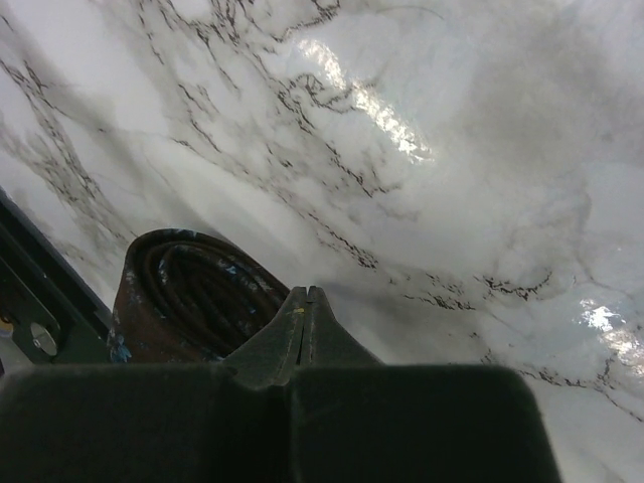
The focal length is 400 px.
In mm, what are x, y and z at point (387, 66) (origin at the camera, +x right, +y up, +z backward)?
(18, 51, -114)

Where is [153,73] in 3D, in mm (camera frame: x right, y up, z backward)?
(-68, 68, -157)

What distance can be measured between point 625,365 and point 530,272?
0.04 meters

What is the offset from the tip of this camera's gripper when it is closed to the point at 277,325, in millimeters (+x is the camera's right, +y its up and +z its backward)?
(-6, -2, 45)

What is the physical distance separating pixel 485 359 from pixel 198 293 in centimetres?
10.8

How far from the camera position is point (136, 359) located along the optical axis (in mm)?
147

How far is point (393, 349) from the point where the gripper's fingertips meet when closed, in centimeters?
4.0

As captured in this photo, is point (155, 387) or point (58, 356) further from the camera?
point (58, 356)

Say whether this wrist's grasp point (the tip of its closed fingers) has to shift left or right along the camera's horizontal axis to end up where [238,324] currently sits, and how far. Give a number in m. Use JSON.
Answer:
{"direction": "left", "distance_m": 0.028}

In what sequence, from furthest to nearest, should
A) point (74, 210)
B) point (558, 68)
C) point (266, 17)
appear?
point (74, 210), point (266, 17), point (558, 68)

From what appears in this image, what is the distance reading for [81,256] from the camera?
0.790 ft

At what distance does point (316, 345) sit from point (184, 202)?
0.12 m

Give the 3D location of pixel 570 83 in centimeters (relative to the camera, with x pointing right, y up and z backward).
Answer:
(6.0, 3.9, -9.5)

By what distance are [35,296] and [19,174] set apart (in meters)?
0.09

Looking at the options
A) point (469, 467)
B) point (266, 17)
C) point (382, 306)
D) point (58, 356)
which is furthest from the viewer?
point (58, 356)

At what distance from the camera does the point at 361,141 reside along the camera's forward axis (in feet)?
0.41

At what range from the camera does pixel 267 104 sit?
5.41 inches

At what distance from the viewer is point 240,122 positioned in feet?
0.48

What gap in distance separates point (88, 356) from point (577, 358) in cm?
31.2

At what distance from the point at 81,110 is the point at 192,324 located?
0.12 metres

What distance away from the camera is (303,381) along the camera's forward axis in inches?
1.47

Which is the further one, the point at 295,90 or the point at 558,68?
the point at 295,90

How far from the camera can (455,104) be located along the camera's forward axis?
109 mm

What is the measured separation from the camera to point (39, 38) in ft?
0.59

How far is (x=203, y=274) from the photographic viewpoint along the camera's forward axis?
159 mm

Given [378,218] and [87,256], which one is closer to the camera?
[378,218]

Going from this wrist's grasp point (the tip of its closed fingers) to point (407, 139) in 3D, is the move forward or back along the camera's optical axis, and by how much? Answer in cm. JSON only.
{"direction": "back", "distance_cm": 3.0}
